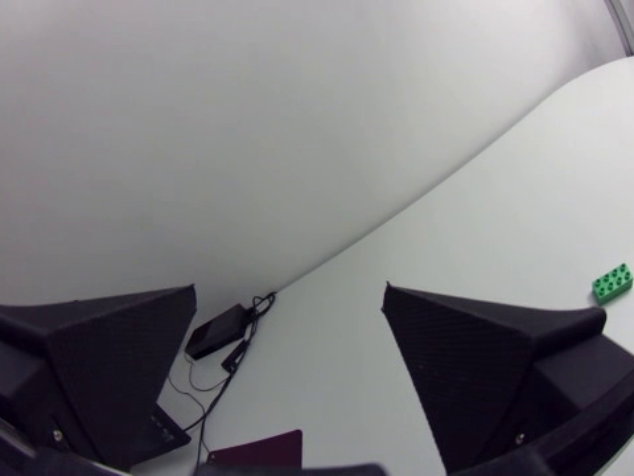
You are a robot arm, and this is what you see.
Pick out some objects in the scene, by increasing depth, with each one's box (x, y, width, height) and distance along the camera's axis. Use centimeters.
1. dark maroon notebook: [207, 430, 95, 38]; 40.0 cm
2. black power adapter: [185, 304, 67, 56]; 85.1 cm

